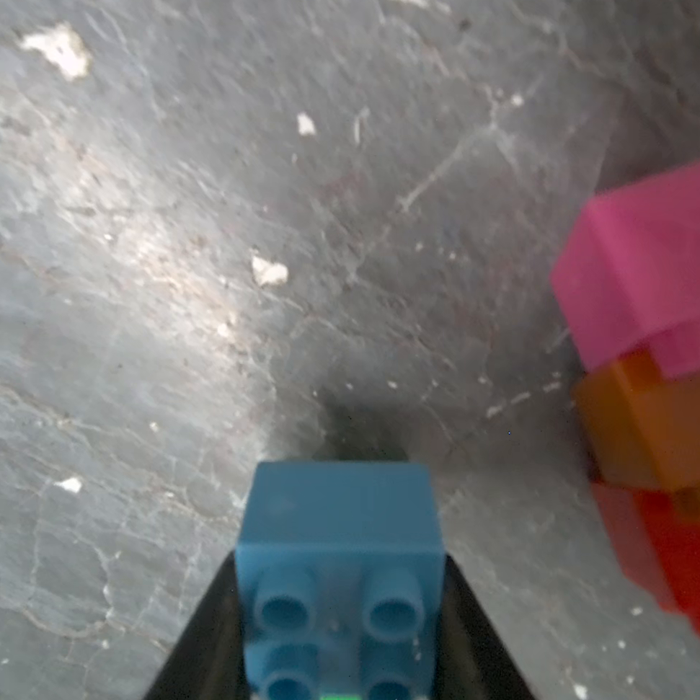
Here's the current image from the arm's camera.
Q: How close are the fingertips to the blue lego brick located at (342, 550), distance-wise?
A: I'd put it at 2.7 centimetres.
